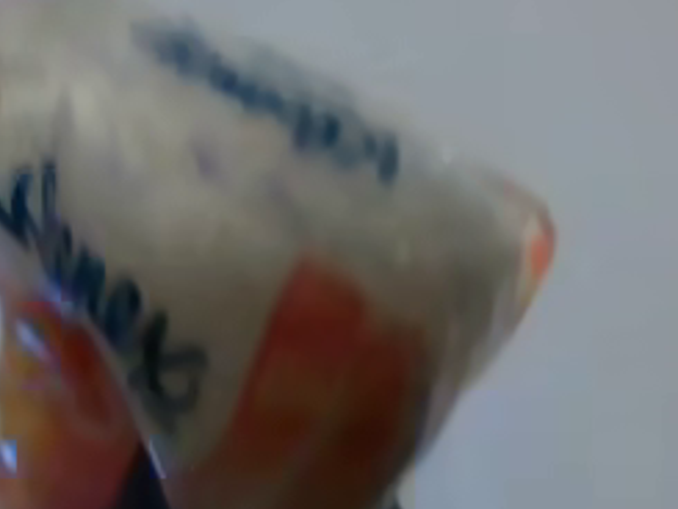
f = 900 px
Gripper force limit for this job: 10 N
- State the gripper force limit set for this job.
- The gripper force limit is 10 N.
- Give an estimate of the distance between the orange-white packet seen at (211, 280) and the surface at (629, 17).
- 205 millimeters.
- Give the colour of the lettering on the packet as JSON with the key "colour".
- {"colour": "dark blue"}
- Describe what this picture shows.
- A blurry close-up shows a shiny white and reddish-orange packet with dark blue lettering against a plain pale grey background.
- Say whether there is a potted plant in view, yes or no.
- No, there isn't one.
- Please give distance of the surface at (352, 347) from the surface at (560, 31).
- 197 millimeters.
